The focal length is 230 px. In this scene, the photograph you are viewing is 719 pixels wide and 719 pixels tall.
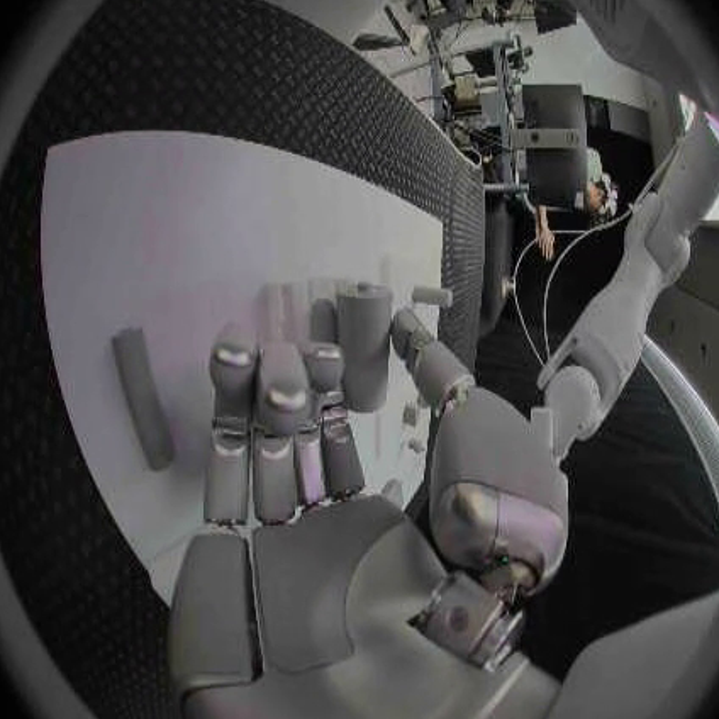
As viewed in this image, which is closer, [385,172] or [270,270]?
[270,270]

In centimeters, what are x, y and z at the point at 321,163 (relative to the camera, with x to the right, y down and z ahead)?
(-2.7, -10.8, 13.4)

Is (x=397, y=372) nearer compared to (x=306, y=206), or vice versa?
(x=306, y=206)

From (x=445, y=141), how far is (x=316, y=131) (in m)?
0.268

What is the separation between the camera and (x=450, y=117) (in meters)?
0.833

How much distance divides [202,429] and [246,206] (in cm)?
9.8

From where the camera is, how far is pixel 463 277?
1.389 ft

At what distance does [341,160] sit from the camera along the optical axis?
147 mm

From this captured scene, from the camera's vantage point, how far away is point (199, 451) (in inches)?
3.97

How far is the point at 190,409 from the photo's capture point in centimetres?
9.6

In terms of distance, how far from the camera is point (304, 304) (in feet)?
0.467

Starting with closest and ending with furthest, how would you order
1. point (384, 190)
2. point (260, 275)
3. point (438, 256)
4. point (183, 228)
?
point (183, 228) → point (260, 275) → point (384, 190) → point (438, 256)

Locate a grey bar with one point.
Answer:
(143, 397)

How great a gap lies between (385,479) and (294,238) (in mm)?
241

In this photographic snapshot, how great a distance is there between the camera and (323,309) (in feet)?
0.504

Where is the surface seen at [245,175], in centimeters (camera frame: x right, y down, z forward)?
(-6.2, -7.9, 9.9)

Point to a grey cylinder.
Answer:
[365,341]

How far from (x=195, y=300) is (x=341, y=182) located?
120 millimetres

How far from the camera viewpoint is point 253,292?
11.6cm
